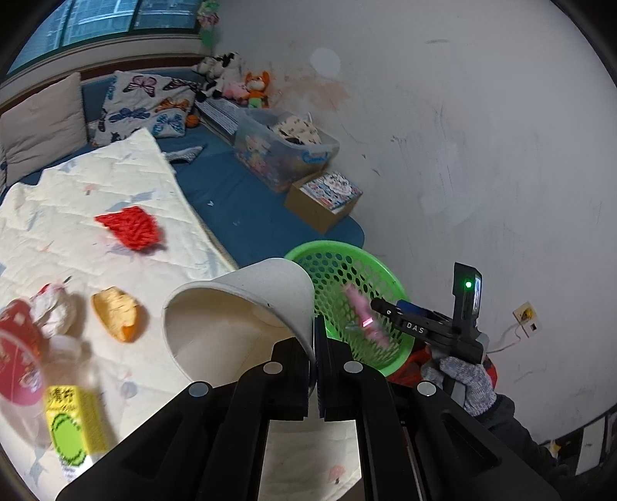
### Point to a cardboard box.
(324,200)

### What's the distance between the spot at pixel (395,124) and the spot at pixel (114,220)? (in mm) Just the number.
948

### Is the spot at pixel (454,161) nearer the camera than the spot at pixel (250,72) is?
yes

